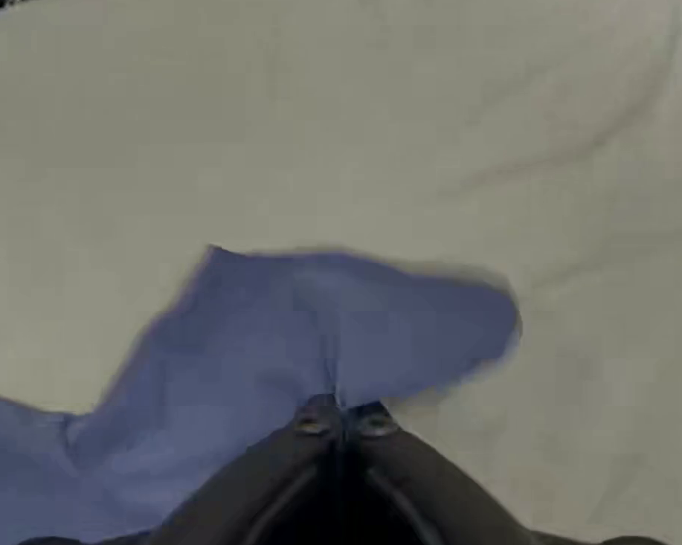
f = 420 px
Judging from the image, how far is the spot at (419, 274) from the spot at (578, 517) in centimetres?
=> I'd say 14.8 centimetres.
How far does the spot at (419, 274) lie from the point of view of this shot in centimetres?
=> Maybe 22.2 centimetres.
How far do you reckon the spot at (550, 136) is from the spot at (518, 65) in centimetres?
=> Around 9.3 centimetres, point to point.
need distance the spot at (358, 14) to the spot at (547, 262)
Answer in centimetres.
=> It comes to 31.9 centimetres.
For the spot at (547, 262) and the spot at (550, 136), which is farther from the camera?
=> The spot at (550, 136) is the farther one.
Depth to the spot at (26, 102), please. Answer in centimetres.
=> I'd estimate 37.2 centimetres.
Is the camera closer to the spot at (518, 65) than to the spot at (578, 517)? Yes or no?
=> no
